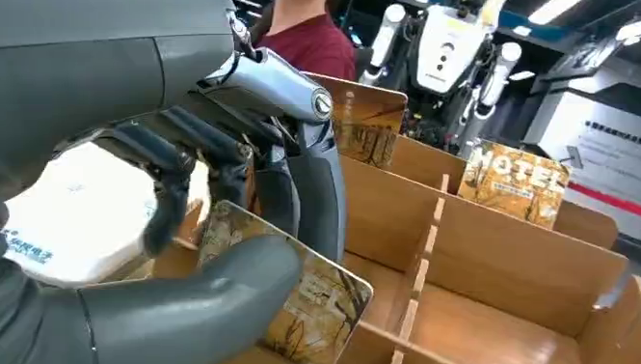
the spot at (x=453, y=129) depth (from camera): 182.9 centimeters
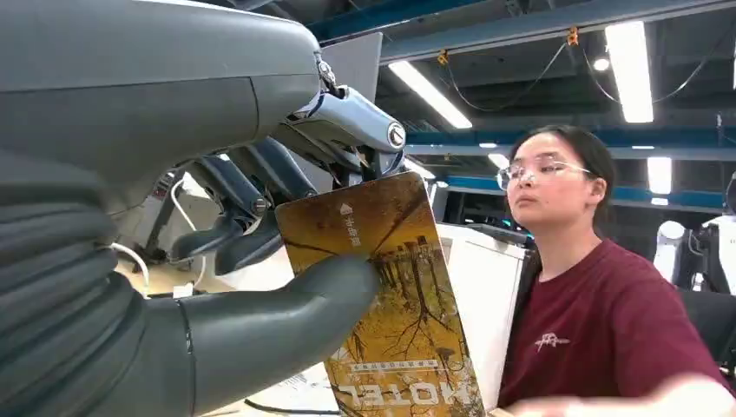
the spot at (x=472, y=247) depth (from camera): 45.6 centimeters
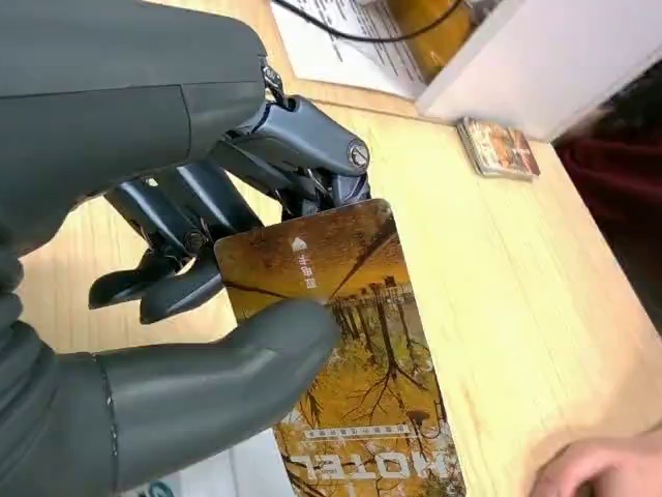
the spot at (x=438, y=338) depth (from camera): 26.0 centimeters
